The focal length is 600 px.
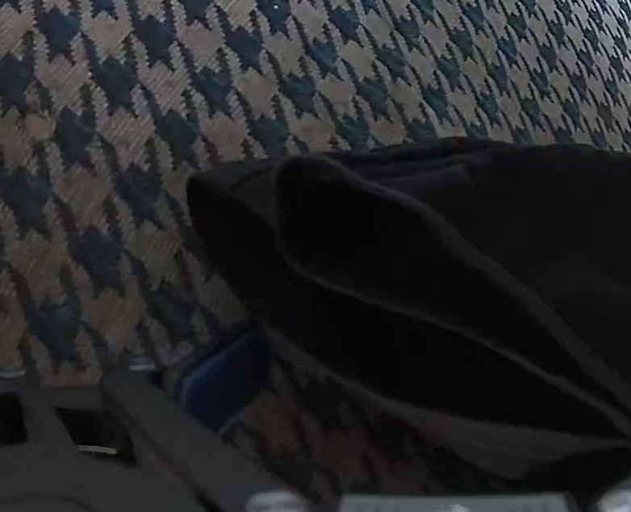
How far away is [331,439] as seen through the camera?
169mm

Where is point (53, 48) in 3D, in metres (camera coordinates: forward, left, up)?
(0.157, 0.079, 0.056)

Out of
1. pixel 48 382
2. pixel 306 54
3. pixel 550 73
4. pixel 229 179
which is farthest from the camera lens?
pixel 550 73

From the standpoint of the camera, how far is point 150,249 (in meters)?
0.16

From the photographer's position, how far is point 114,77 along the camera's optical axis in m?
0.17

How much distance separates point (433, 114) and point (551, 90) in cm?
9.4

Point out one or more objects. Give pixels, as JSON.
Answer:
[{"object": "dark garment", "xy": [520, 269]}]

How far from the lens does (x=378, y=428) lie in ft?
0.58

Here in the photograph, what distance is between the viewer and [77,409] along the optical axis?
86 mm

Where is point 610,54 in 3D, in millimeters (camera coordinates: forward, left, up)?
(322, -179, 124)

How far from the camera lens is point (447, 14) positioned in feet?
0.84

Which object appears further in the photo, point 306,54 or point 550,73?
point 550,73

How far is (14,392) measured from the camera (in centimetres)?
8.4

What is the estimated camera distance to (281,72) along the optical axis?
201mm

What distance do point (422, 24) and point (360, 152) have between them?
0.09 metres

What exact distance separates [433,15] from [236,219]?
0.490 ft

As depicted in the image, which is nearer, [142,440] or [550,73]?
[142,440]

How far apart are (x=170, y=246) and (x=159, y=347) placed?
0.03 metres
